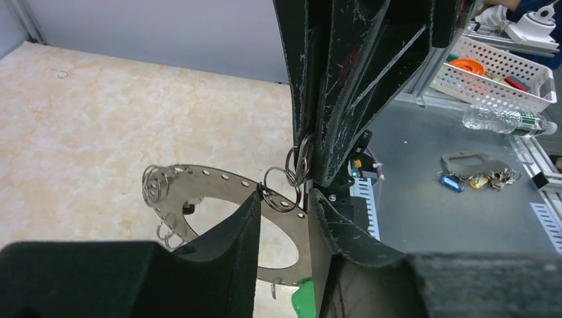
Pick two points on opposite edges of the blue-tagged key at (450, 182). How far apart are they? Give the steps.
Actual size ~ 4.8 cm
Edges: (441, 176), (462, 190)
Apparent size = sqrt((462 - 441)**2 + (190 - 176)**2) = 25 px
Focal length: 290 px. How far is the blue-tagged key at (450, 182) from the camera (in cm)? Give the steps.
Distance = focal length * actual size / apparent size = 290 * 4.8 / 25 = 55.7 cm
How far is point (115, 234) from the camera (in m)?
0.43
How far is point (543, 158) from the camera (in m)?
0.69
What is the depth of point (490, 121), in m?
0.68
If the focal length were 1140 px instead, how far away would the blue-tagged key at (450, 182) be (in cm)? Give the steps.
Distance = focal length * actual size / apparent size = 1140 * 4.8 / 25 = 218.9 cm
